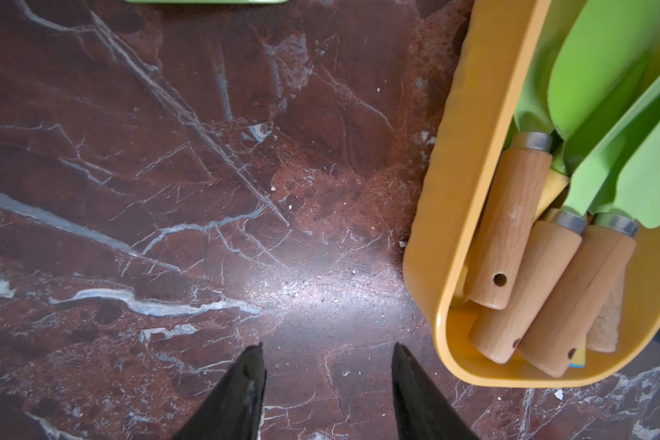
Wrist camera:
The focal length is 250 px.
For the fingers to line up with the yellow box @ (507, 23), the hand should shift 3 in right.
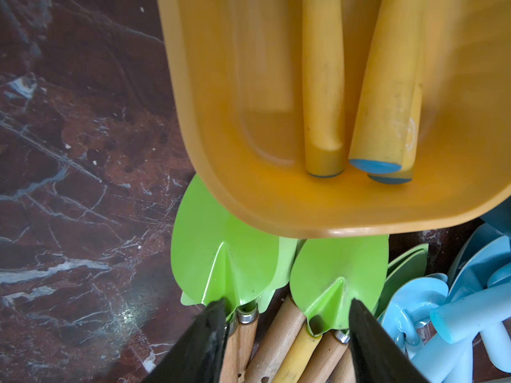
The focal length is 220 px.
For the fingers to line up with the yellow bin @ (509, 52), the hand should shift 5 in right.
